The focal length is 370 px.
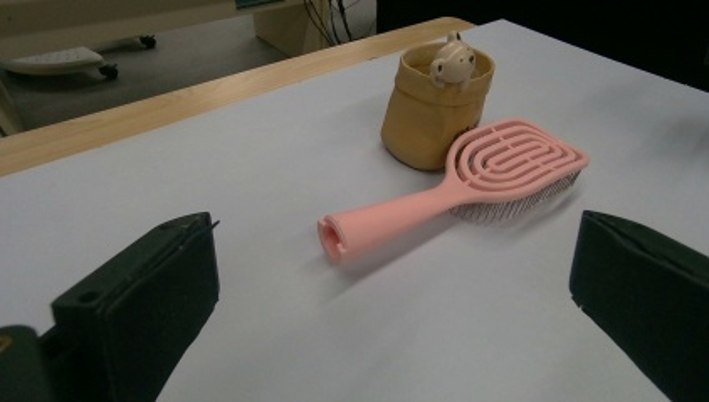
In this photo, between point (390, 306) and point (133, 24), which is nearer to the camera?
point (390, 306)

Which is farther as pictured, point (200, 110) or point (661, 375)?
point (200, 110)

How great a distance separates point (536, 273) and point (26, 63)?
1911mm

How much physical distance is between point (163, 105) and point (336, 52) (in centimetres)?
24.1

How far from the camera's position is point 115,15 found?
1.13 meters

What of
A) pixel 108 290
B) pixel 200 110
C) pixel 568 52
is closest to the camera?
pixel 108 290

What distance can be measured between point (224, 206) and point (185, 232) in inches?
7.66

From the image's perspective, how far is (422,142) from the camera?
284mm

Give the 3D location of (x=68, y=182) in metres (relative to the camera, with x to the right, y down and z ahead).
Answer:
(-0.213, -0.014, 0.269)

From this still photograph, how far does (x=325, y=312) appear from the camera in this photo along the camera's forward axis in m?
0.21

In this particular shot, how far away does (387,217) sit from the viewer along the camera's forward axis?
0.22 meters

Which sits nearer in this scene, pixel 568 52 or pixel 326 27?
pixel 568 52

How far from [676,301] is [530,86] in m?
0.42

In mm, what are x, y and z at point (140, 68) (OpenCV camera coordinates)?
(-983, -610, 1665)

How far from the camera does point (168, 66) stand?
5.550 ft

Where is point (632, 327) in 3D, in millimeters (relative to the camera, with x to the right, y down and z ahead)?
(56, 25, 72)

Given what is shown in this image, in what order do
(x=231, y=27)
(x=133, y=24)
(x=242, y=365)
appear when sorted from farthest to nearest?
(x=231, y=27)
(x=133, y=24)
(x=242, y=365)

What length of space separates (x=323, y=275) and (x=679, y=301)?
0.18 meters

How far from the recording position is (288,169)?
0.29 meters

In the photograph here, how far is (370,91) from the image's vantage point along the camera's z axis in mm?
395

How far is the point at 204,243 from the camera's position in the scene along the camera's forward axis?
8.0 centimetres

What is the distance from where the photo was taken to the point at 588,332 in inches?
8.19
